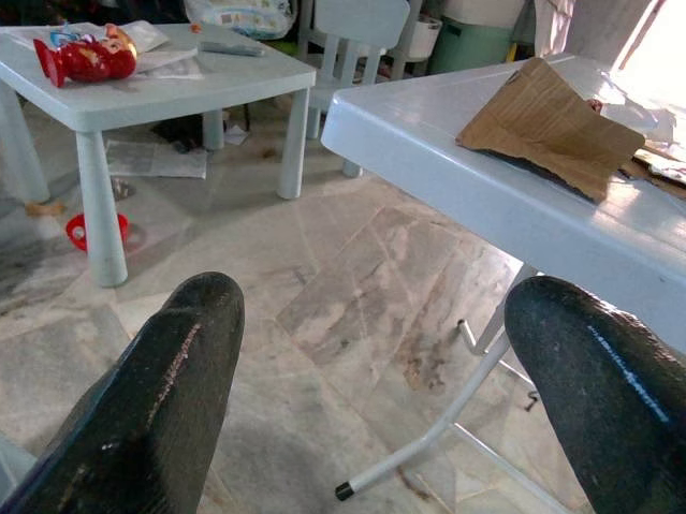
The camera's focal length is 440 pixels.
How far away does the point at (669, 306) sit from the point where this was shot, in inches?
The camera is 10.1 in from the point at (669, 306).
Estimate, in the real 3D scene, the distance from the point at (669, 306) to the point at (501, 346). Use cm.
Looks like 54.6 cm.
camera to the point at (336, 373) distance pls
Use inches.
40.6 in, roughly.
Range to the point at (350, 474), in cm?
Close to 86.5 cm.
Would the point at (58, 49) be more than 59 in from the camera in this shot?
No.
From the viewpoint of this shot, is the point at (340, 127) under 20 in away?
Yes.
